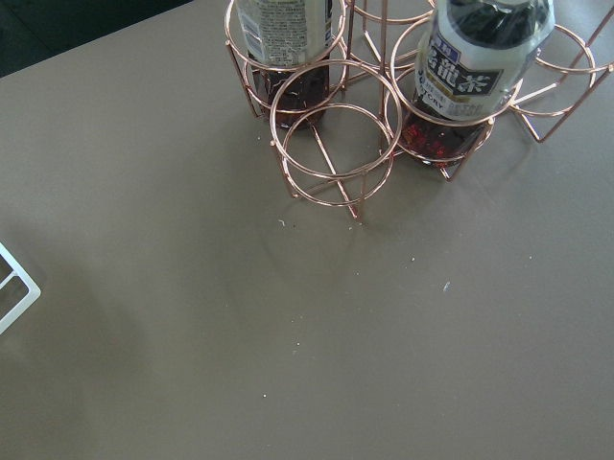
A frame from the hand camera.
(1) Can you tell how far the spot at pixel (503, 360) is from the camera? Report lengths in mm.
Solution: 354
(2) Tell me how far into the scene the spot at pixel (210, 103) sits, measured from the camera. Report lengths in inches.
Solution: 17.0
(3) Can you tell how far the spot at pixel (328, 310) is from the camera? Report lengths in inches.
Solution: 14.8
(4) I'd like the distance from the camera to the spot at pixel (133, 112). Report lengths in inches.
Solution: 17.2
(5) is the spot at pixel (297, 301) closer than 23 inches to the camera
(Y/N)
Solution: Y
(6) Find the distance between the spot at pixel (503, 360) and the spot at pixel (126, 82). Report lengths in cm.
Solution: 43.1
